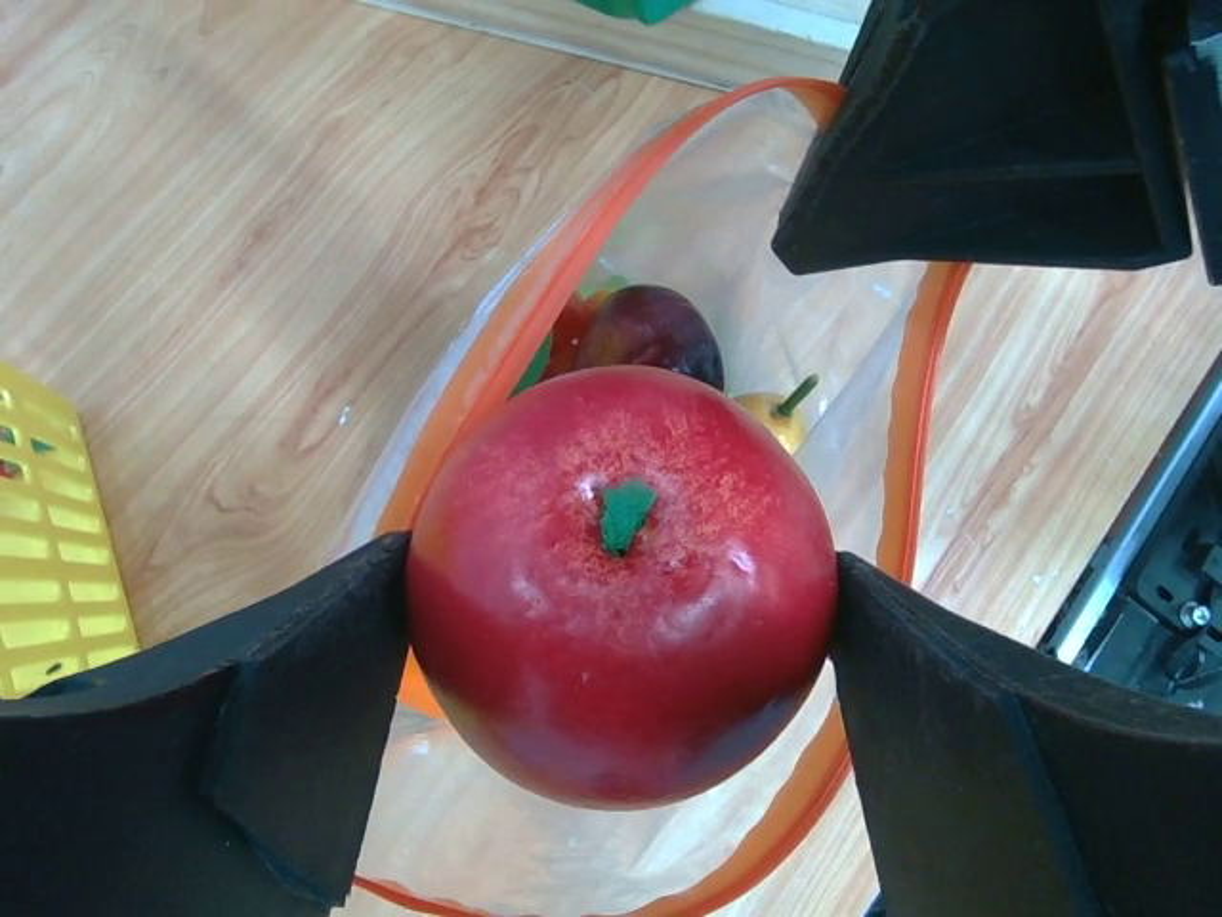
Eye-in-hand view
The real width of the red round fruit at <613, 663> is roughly 7 centimetres.
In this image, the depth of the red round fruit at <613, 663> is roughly 10 centimetres.
